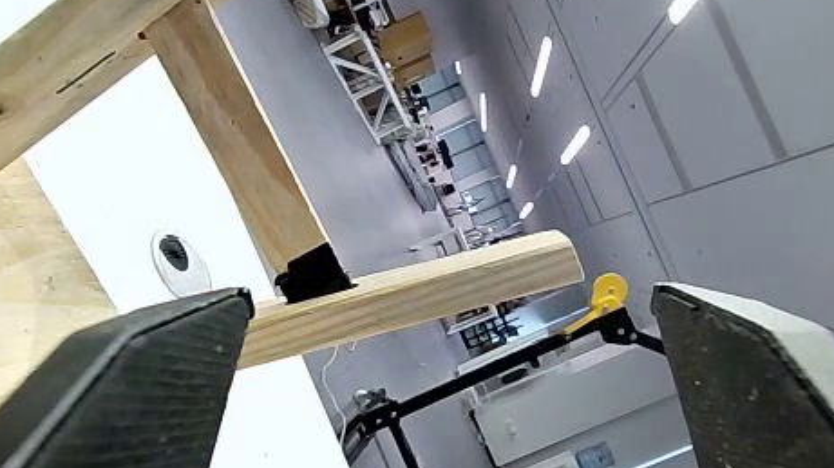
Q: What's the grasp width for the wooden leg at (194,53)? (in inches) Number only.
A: 0.9
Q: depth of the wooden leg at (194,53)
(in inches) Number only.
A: 7.7
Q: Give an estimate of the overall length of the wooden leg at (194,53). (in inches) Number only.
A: 3.8
